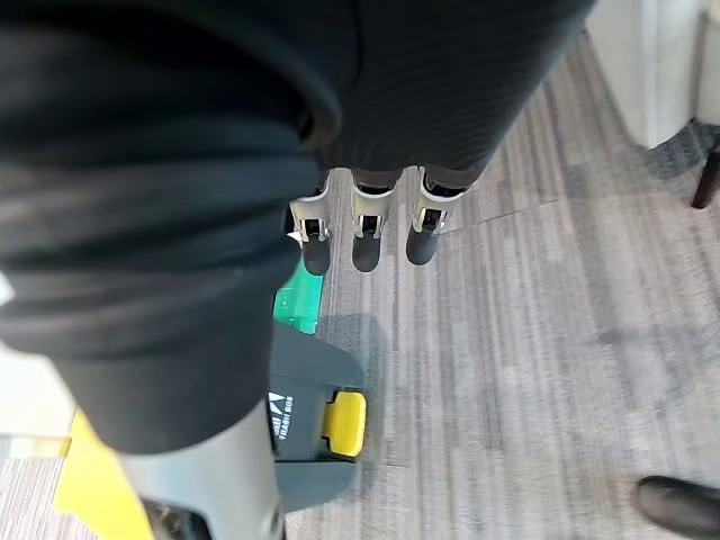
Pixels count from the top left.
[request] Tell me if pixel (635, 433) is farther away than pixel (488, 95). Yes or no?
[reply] Yes
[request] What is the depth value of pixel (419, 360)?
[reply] 71.1 centimetres
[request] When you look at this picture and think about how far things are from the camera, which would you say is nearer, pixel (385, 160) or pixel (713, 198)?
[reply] Pixel (385, 160)
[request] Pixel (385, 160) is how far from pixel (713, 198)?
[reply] 70.4 centimetres
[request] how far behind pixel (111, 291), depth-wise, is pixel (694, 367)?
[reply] 41.4 centimetres
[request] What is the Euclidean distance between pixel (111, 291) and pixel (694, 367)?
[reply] 66.7 centimetres
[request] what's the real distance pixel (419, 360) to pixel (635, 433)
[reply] 35.4 centimetres
